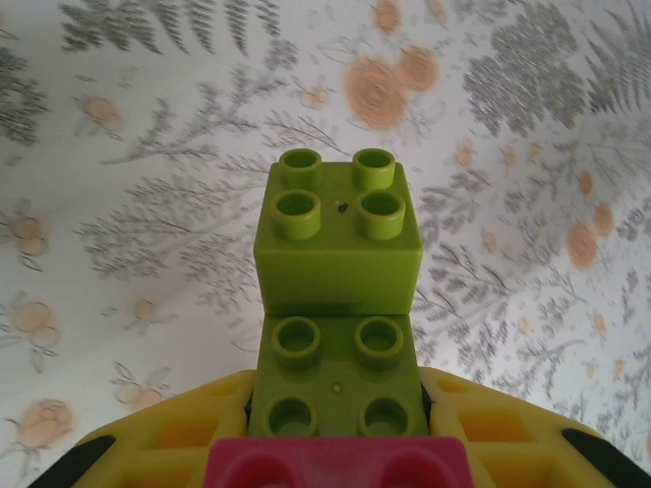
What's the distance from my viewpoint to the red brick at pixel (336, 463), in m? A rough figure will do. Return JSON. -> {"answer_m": 0.05}
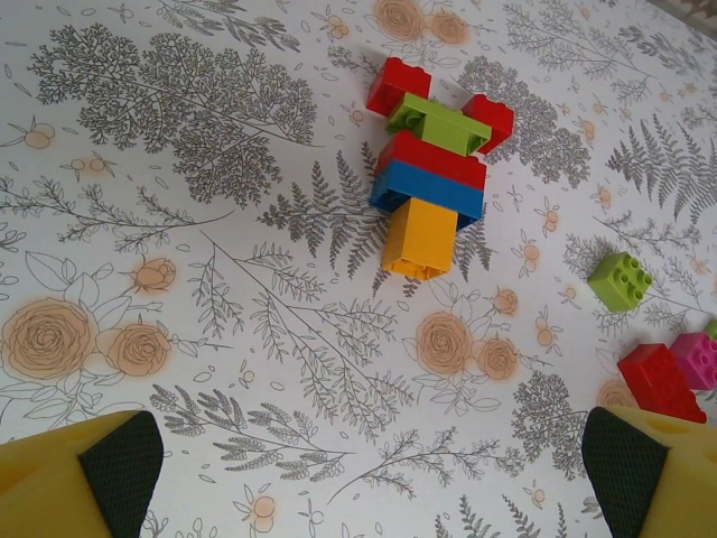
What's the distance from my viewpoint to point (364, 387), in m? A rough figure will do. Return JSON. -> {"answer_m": 0.26}
